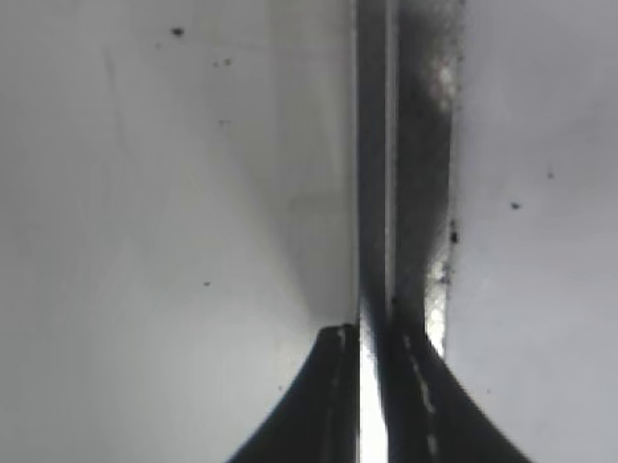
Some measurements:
how far behind the point at column 270, row 50, depth-wise, is the point at column 65, row 431?
Answer: 3.6 centimeters
Work out how far the point at column 151, row 225 is from the camera's viewpoint.
Answer: 12.1 centimeters
depth check: the point at column 453, row 76 beyond the point at column 195, row 327? Yes or no?
Answer: no
Is the point at column 315, row 286 set back farther from the camera than the point at column 576, row 41? Yes or no?
Answer: yes
